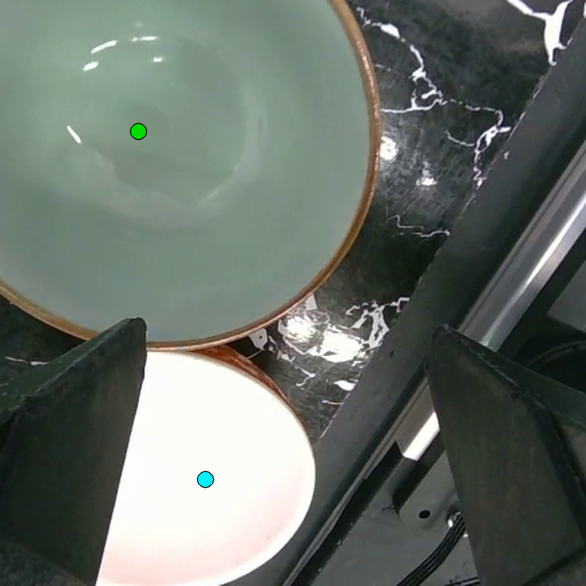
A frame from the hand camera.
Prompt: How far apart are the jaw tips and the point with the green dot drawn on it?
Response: The gap is 8.8cm.

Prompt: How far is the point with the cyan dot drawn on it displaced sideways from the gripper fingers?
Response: About 3.5cm to the left, I think.

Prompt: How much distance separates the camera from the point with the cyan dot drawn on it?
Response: Around 22.9cm.

